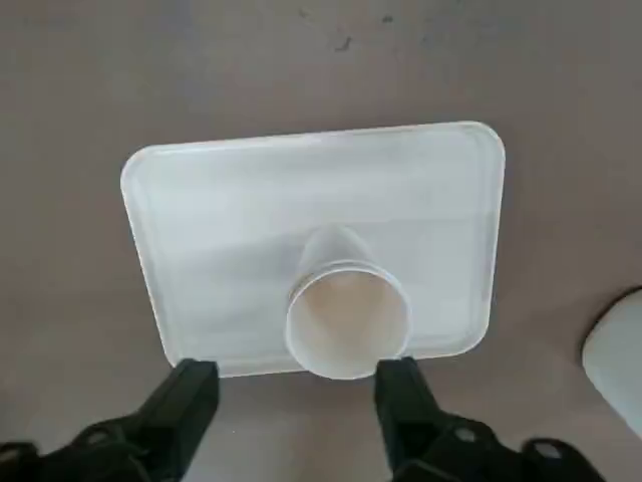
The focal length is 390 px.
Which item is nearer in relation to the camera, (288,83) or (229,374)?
(288,83)

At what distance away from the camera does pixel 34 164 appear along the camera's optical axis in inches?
11.89

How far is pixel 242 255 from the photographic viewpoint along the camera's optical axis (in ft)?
1.099

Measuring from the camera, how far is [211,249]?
1.088 ft

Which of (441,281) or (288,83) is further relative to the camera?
(441,281)

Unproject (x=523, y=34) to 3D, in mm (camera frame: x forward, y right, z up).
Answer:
(286, 148, 157)

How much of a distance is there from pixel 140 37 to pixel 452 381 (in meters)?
0.411

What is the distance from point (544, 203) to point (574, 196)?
1.05 inches

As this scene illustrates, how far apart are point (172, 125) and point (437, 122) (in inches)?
8.15

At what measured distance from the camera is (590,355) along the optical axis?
0.376 metres

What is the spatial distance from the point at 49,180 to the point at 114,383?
20.2 centimetres

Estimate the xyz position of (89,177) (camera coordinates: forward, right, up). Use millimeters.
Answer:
(308, -187, 54)

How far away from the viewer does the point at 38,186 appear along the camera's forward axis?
308 millimetres

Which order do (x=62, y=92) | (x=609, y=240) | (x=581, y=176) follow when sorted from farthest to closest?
(x=609, y=240) → (x=581, y=176) → (x=62, y=92)

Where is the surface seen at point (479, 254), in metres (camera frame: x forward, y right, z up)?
(0.346, 0.139, -0.008)

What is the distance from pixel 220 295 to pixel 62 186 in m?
0.154

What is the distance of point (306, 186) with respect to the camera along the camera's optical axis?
0.316m

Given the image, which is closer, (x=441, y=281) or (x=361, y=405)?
(x=441, y=281)

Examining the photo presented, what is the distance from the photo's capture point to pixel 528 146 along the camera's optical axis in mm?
316

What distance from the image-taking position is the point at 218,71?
0.285 metres

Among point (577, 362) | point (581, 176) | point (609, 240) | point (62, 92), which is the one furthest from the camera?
point (577, 362)

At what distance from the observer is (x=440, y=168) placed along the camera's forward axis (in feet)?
1.037

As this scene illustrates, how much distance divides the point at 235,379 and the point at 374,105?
0.934ft
